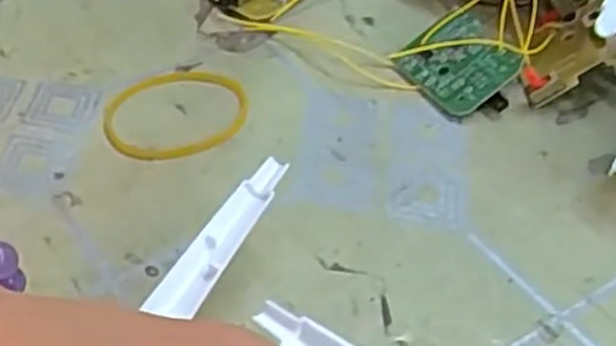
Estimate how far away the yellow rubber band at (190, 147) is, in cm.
28.6
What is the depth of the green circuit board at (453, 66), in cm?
29.5
